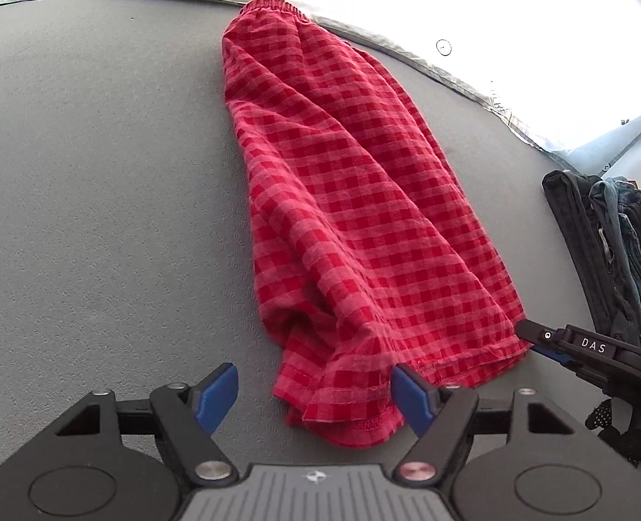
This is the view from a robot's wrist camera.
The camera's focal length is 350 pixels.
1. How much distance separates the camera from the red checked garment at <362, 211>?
18.8 cm.
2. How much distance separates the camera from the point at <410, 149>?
21.9 cm.
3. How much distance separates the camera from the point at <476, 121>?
33.2 cm.
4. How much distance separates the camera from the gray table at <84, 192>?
14.7 cm.
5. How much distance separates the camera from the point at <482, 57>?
46.6 cm.
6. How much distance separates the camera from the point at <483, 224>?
24.9 cm.
